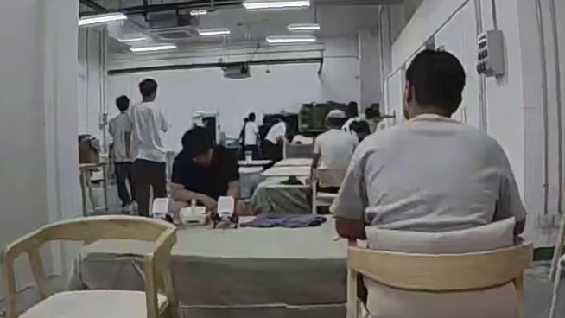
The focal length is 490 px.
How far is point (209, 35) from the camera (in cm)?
769.1
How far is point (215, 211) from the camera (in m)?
3.035
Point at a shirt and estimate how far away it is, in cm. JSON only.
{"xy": [433, 172], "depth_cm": 130.5}
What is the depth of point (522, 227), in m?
1.344
